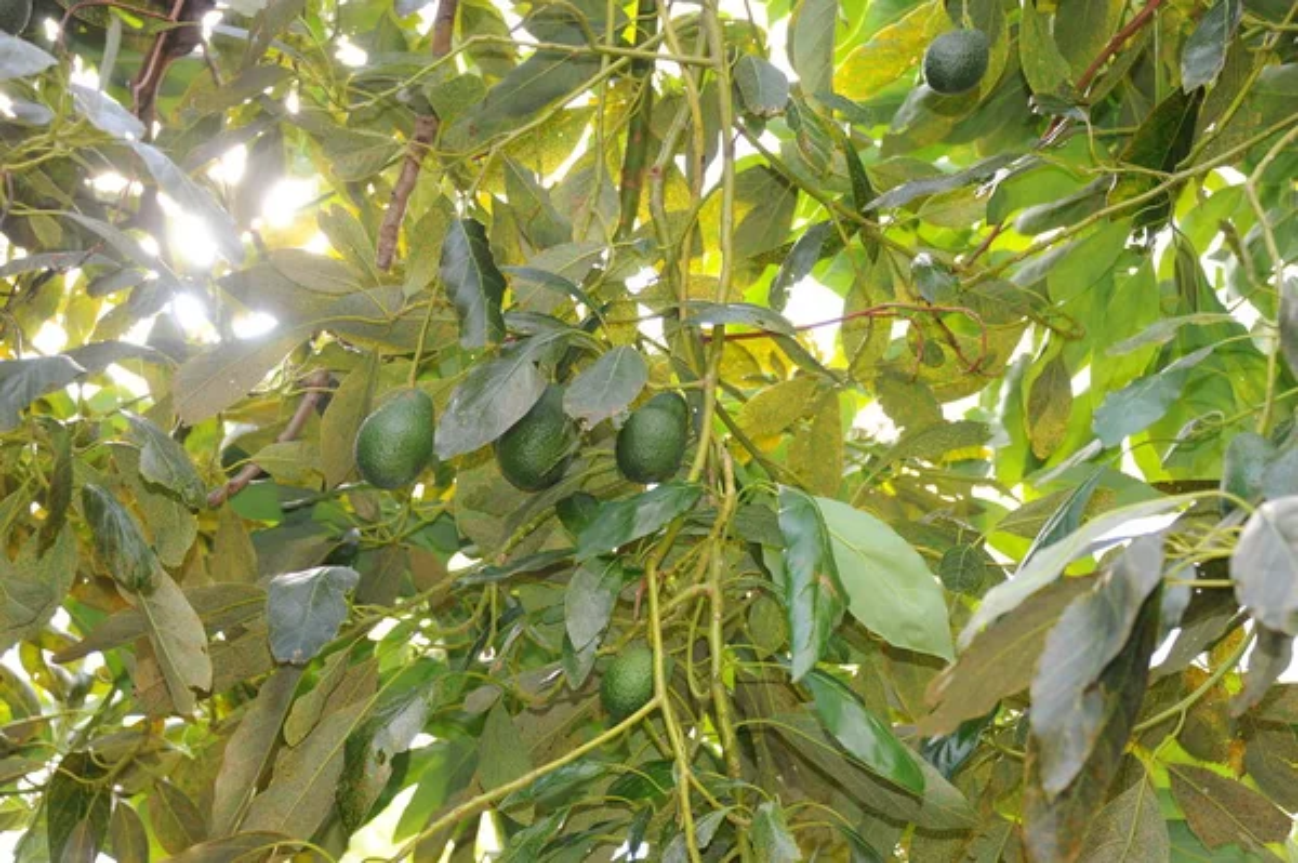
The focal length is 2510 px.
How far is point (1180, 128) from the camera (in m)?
2.239
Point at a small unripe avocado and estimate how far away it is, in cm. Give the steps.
Location: (537, 444)
Edge pixels: (515, 487), (561, 390)
Apparent size = sqrt((561 - 515)^2 + (487 - 390)^2) = 107 px
Physical size ≈ 8.4 cm
Distance = focal length * physical size / apparent size = 2510 * 8.4 / 107 = 197.0 cm
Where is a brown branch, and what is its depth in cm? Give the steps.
Location: (286, 435)
Edge pixels: (215, 507), (329, 379)
Apparent size = sqrt((329 - 215)^2 + (507 - 379)^2) = 171 px
Physical size ≈ 17.4 cm
Distance = focal length * physical size / apparent size = 2510 * 17.4 / 171 = 255.4 cm
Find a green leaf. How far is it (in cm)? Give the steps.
Location: (1087, 662)
Edge pixels: (1041, 786), (1143, 539)
Apparent size = sqrt((1143 - 1041)^2 + (786 - 539)^2) = 267 px
Physical size ≈ 15.0 cm
Distance = focal length * physical size / apparent size = 2510 * 15.0 / 267 = 141.0 cm
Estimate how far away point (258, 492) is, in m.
2.586
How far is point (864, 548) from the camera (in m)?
1.750
